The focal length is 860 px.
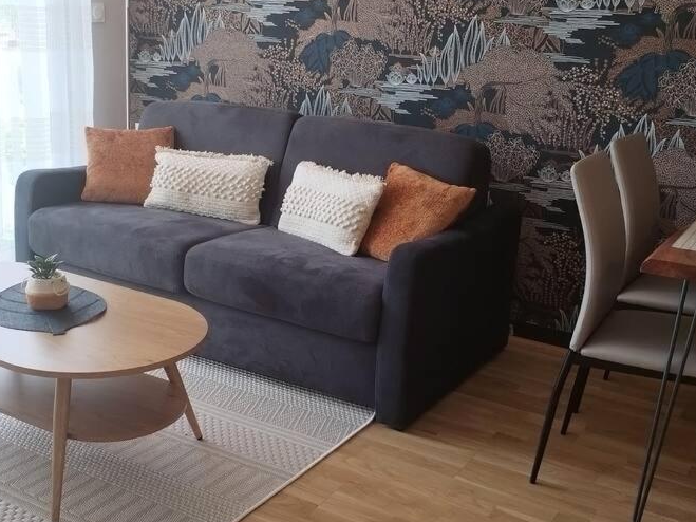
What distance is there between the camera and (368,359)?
288 centimetres

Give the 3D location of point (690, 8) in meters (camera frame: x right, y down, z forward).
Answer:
(1.27, -0.93, 3.21)

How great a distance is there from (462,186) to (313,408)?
3.36 ft

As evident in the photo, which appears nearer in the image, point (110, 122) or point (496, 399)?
point (496, 399)

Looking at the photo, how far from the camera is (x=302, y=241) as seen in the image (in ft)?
10.9

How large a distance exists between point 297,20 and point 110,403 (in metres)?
2.21

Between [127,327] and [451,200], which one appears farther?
[451,200]

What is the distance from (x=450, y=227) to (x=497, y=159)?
660 mm

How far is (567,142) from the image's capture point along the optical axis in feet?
11.5

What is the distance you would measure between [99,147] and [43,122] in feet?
1.71

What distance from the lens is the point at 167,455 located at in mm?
2615

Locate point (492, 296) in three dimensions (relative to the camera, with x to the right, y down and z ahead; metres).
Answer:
(0.56, 0.14, 3.36)

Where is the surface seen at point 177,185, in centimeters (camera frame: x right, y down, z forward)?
(-73, -32, 367)

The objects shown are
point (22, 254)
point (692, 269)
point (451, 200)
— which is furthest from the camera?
point (22, 254)

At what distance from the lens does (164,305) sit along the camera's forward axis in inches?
106

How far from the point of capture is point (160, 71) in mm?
4495

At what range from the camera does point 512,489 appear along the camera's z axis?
256 centimetres

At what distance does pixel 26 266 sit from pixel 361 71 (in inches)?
68.4

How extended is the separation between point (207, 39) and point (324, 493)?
2.63 metres

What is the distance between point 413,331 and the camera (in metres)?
2.79

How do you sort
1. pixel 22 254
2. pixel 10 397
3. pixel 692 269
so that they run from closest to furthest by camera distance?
1. pixel 692 269
2. pixel 10 397
3. pixel 22 254

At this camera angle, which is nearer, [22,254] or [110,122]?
[22,254]

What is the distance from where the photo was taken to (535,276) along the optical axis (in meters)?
3.69
